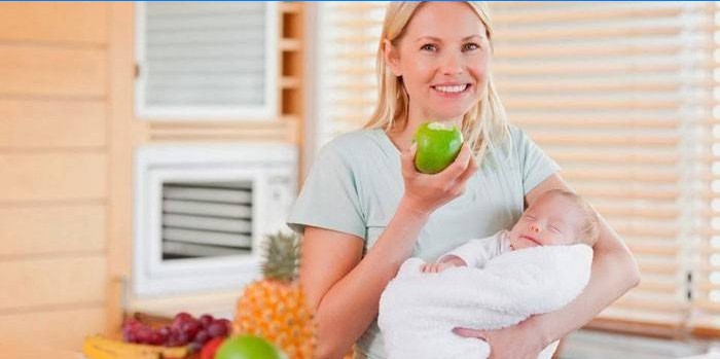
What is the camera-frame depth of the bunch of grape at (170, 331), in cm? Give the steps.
Edges: (122, 326), (229, 334)
True size across the view ≈ 12.8 cm
Apparent size = √((229 − 122)² + (334 − 326)²) = 107 px
Focal length ≈ 1700 px
Depth = focal length × true size ÷ apparent size = 1700 × 12.8 ÷ 107 = 203.4 cm
